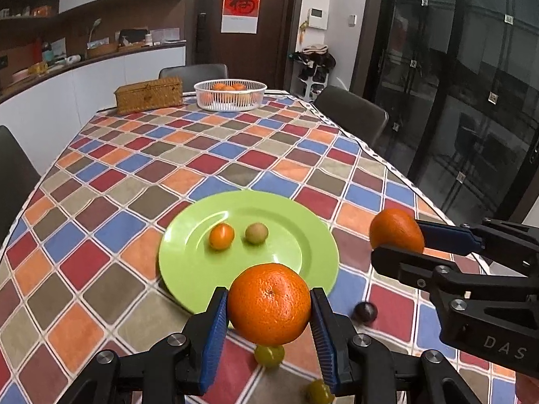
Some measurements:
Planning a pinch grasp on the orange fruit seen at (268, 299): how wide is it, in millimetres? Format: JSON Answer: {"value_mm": 36}
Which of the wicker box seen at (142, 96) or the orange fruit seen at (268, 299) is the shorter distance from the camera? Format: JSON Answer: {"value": "orange fruit"}
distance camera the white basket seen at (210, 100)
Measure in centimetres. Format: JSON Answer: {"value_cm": 74.4}
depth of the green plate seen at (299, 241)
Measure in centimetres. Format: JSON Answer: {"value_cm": 32.6}
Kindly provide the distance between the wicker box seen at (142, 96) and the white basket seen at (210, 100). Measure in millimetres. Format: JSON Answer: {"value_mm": 250}
